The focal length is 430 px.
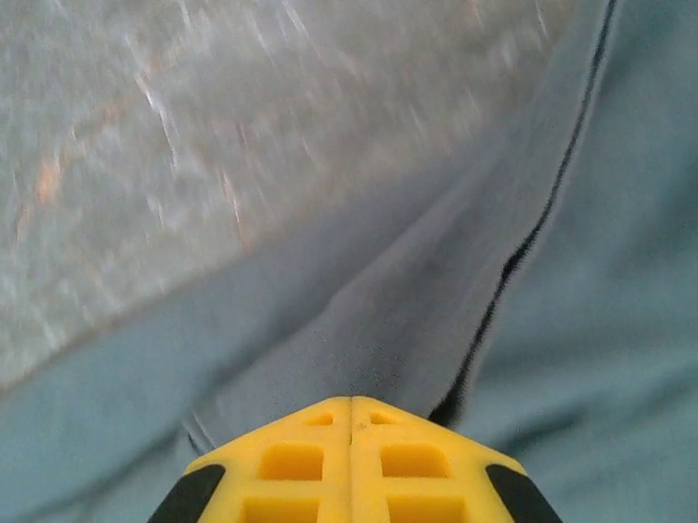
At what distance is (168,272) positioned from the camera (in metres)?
0.184

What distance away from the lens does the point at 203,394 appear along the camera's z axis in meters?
0.177

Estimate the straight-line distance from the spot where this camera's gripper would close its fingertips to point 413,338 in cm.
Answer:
7.2

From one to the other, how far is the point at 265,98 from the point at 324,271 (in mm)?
75

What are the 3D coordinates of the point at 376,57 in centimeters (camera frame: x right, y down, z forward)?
(0.9, -7.9, 16.8)

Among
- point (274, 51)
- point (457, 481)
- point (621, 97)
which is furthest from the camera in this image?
point (274, 51)

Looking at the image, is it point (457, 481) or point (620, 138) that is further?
point (620, 138)

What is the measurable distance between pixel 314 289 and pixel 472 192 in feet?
0.240

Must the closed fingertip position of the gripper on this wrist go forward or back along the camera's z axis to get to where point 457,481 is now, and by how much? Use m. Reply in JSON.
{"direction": "back", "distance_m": 0.033}

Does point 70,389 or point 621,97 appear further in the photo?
point 70,389

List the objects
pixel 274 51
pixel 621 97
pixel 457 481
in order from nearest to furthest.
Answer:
pixel 457 481 < pixel 621 97 < pixel 274 51

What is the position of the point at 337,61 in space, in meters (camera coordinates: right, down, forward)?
(-0.006, -0.079, 0.170)

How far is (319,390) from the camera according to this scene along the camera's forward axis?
16.5cm

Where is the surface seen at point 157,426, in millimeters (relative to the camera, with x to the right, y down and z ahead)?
(-83, 71, 179)

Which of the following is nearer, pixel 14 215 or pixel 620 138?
pixel 620 138

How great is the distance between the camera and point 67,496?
0.611 feet

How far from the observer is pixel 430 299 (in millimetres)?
162

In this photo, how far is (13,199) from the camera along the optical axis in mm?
192

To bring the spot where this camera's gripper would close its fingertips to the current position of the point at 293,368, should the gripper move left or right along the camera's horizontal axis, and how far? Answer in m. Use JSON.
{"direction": "left", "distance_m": 0.024}

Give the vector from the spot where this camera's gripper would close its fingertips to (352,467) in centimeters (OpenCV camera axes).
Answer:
(0.0, -0.4, -3.0)

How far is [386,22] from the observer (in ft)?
0.546

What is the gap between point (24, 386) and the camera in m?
0.192

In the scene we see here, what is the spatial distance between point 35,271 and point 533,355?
0.709 feet

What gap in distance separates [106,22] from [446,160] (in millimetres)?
158

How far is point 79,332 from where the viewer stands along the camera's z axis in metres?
0.191

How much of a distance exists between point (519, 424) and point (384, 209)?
0.094 metres

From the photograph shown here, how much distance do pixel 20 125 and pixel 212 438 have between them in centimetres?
16.3
